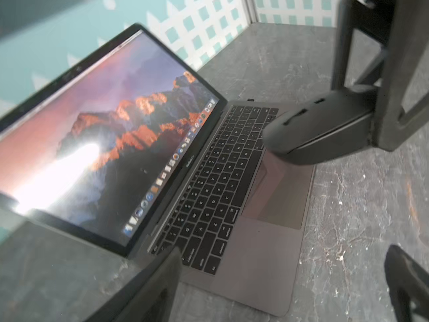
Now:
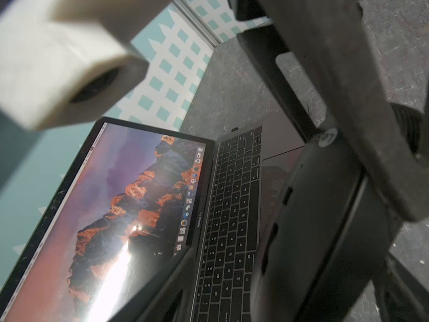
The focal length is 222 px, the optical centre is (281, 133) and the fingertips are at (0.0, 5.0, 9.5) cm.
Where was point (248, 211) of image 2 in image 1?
[243, 173]
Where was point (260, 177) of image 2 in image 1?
[263, 150]
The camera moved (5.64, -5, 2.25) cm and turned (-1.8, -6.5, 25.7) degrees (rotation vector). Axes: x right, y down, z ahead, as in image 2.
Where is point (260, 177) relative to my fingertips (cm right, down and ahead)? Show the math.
In image 1: (263, 150)
Lens distortion: small
With the camera's turn undone = (263, 150) rotated by (1.8, 6.5, -25.7) degrees = (295, 144)
Parallax in x = 295 - 260 = 35 px
Pixels from centre = 295 - 281 = 14 px
Depth = (focal length · move right - pixels from centre · move ahead) / parallax = (222 · 5.64 - 14 · 2.25) / 35 = (1252.08 - 31.5) / 35 = 1220.58 / 35 = 34.9 cm
Right of the camera ≈ -3.3 cm
Down from the camera ≈ 6.4 cm
Offset = (right, down, depth) - fingertips = (-3.3, 6.4, 34.9) - (0.0, 5.0, 9.5) = (-3.3, 1.4, 25.4) cm
Between the fingers? no
